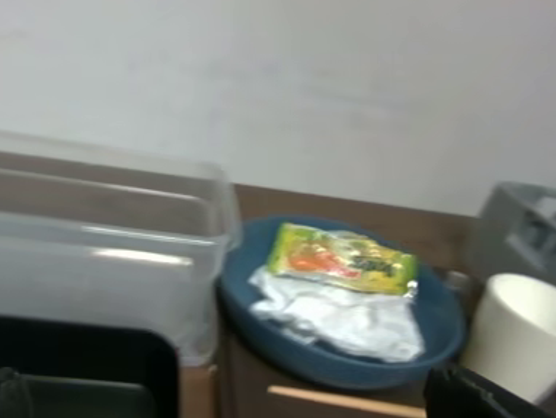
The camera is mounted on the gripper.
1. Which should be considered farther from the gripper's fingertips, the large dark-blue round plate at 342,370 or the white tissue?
The white tissue
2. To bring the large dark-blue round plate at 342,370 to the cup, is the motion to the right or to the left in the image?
Right
